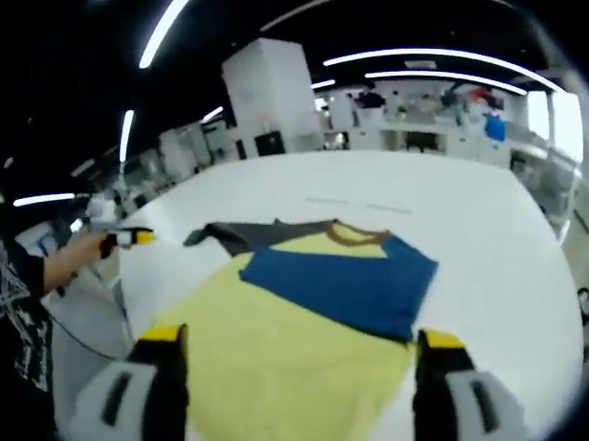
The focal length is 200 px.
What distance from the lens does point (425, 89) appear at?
421.7 cm

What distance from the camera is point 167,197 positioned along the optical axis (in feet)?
4.25

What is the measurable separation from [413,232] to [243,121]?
10.468ft

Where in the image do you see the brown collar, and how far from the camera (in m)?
(357, 234), 0.375 m

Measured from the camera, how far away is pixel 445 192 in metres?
0.45

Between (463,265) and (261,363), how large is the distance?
33.3 centimetres

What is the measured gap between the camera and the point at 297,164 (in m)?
1.03

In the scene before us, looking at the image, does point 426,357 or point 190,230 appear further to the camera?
point 190,230

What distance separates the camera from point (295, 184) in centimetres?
73.6

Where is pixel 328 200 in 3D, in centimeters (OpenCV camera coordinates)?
(9.5, -5.6, 55.2)

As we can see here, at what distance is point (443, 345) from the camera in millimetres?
64

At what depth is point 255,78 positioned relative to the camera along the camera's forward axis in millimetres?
2388

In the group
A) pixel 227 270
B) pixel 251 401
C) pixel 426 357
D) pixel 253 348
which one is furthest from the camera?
pixel 227 270

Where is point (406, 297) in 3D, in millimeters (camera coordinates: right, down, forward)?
(148, 99, 222)

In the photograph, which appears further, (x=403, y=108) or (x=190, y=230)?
(x=403, y=108)

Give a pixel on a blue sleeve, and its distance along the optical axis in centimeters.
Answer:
(352, 284), 27.2 centimeters

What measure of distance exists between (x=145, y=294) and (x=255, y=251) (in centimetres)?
29.8

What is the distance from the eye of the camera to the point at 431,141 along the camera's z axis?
2424 mm

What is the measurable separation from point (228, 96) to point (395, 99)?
503.8 centimetres
